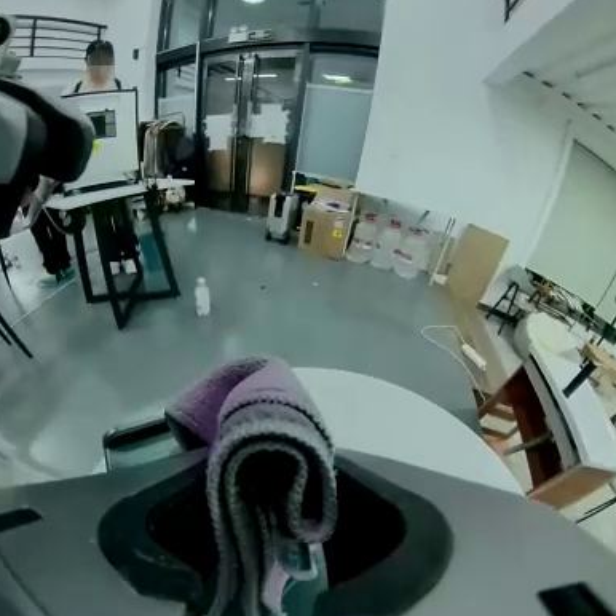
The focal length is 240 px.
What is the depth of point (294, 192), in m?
2.482
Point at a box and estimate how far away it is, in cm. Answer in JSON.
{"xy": [329, 216], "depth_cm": 218.6}
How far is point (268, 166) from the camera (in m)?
2.866
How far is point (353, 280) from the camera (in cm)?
204.7
